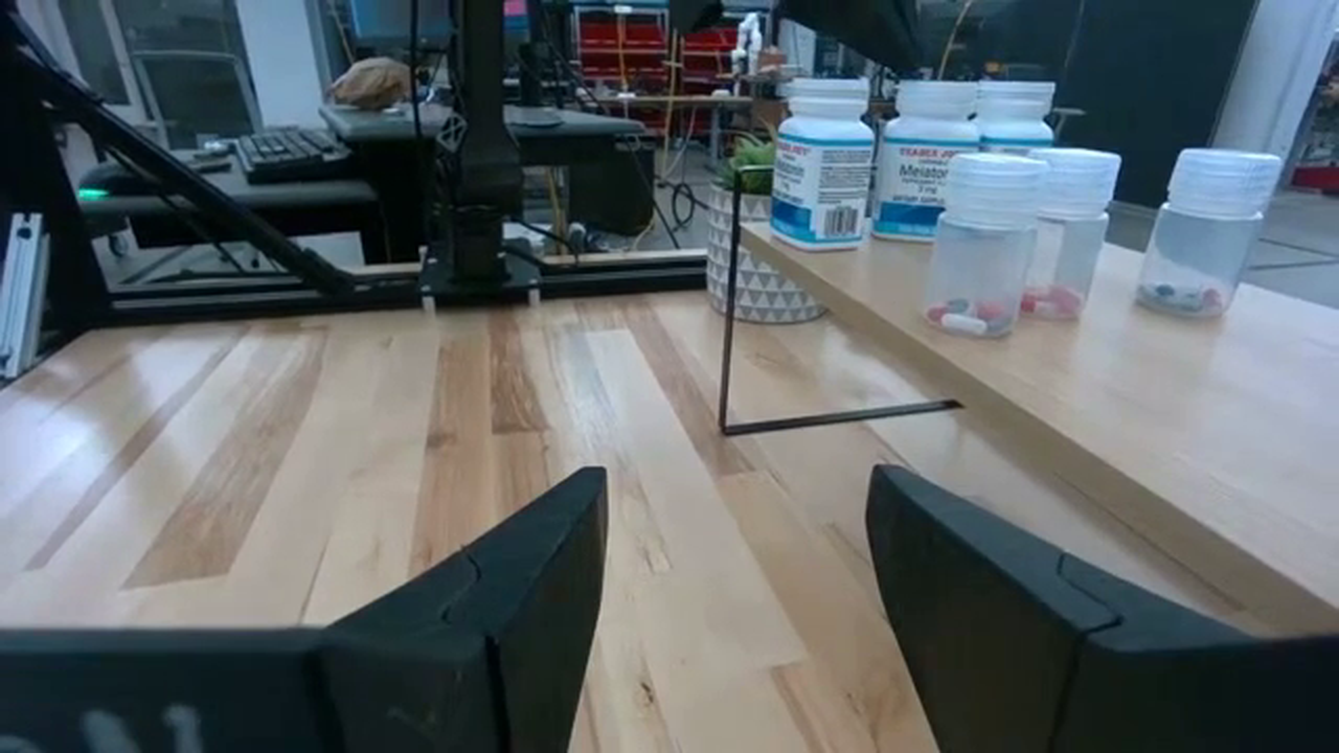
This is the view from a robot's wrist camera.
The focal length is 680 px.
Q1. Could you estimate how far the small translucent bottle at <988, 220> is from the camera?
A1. Maybe 23.5 centimeters.

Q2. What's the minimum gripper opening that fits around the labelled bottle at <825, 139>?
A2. 4.8 centimeters or so.

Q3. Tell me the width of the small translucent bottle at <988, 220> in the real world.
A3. My estimate is 3.3 centimeters.

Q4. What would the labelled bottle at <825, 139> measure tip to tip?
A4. My estimate is 8.4 centimeters.

